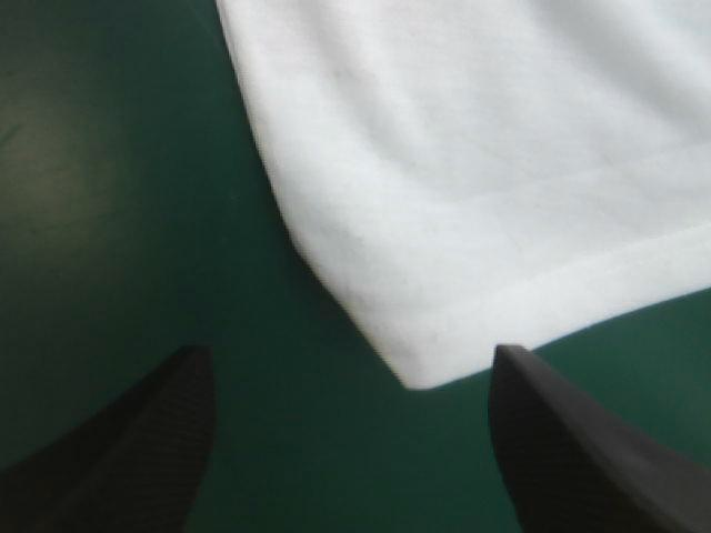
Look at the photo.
Q1. Estimate the vertical offset, in the gripper's own frame, from the end-effector axis to the creased white T-shirt at (x=490, y=167).
Options: down: 3.5 centimeters | up: 3.5 centimeters
A1. up: 3.5 centimeters

Q2. Is the creased white T-shirt at (x=490, y=167) right of the gripper or left of it?
Options: right | left
A2. right

Q3. Would a 2 centimeters advance of the TCP along its approach vector fall short of the creased white T-shirt at (x=490, y=167)?
Options: No | Yes
A3. Yes

